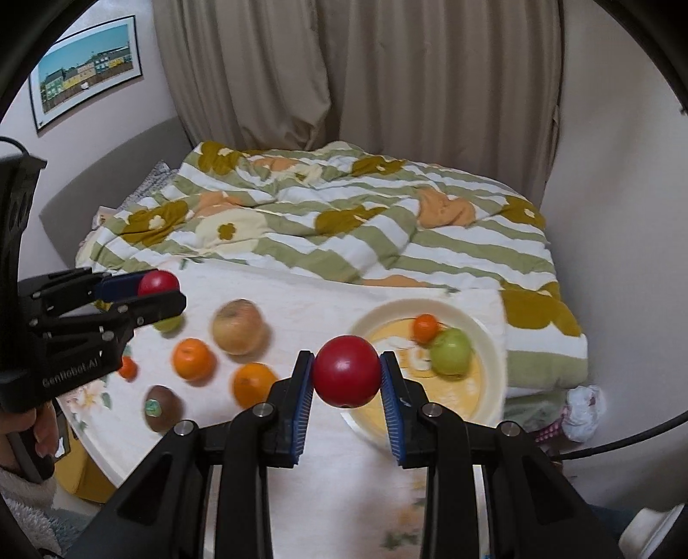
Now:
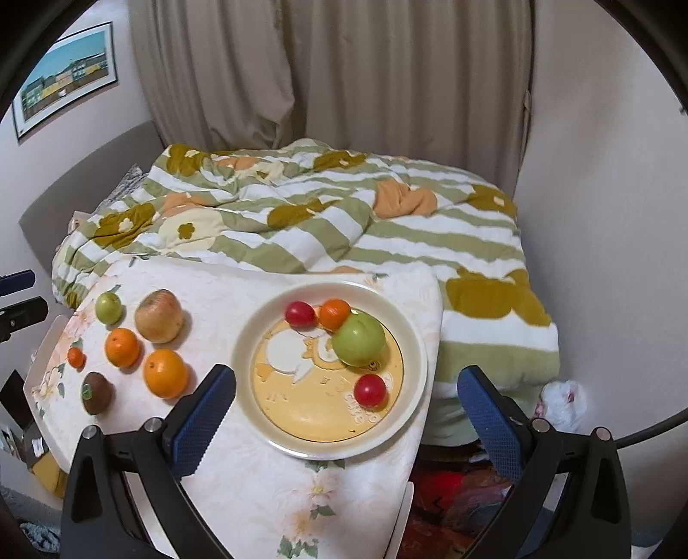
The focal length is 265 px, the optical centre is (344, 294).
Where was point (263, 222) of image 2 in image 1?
[310, 226]
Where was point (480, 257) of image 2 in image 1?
[516, 269]
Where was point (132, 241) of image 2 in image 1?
[164, 238]
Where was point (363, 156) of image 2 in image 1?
[399, 163]
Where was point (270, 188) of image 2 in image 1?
[312, 191]
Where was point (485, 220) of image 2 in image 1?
[519, 232]
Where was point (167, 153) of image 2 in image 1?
[198, 150]
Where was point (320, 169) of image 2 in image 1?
[358, 174]
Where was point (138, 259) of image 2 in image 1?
[190, 262]
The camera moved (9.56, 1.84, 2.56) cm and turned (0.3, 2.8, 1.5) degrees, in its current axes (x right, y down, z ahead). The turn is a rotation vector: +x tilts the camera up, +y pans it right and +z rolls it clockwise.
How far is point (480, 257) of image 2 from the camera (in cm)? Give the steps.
In image 1: (516, 269)
Lens distortion: too large to triangulate
Estimated depth: about 63.4 cm
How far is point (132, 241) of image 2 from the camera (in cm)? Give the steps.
In image 1: (164, 238)
Lens distortion: too large to triangulate
Estimated depth: about 81.2 cm
